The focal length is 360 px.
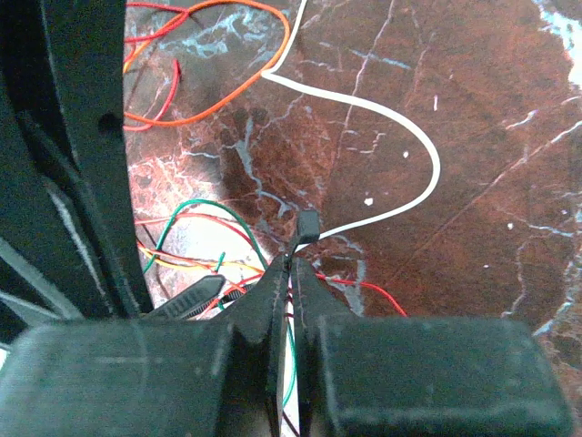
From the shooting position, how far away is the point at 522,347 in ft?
0.105

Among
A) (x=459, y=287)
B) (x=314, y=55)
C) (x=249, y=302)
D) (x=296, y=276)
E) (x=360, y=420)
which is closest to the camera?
(x=360, y=420)

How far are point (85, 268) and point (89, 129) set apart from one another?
33mm

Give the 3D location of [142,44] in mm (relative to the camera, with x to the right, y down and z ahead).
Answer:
(-86, -101, 202)

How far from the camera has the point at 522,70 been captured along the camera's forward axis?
135 millimetres

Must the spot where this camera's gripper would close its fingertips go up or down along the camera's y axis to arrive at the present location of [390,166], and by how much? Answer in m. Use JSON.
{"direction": "up", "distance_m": 0.041}

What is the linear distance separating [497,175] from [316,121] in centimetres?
7.9

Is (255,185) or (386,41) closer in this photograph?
(386,41)

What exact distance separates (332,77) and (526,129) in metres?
0.082

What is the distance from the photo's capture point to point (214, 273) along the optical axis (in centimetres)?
18.0

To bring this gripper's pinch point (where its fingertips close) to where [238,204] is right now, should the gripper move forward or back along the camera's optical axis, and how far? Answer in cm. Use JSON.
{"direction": "forward", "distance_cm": 2.9}

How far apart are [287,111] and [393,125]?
0.163ft

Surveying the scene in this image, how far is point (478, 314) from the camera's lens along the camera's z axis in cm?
13.8

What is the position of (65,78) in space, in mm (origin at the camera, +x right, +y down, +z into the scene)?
(-48, -30, 74)

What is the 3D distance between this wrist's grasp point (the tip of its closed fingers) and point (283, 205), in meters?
0.032

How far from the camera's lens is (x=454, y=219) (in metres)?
0.142

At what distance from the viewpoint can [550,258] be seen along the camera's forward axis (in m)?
0.130

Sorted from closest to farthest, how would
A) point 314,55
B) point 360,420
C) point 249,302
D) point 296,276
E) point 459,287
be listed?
point 360,420, point 249,302, point 296,276, point 459,287, point 314,55

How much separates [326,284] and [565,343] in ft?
0.299

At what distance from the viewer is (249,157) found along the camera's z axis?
0.577ft

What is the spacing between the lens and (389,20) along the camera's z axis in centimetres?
15.3

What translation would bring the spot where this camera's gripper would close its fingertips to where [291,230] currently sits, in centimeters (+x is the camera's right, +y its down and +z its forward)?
(0.5, -1.3, 1.8)

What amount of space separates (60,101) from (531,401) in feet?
0.299

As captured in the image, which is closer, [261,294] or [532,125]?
[261,294]

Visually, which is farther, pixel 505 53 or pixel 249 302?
pixel 505 53

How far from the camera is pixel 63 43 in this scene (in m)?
0.071

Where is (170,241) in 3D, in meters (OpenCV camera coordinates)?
(-0.066, 0.011, 0.192)
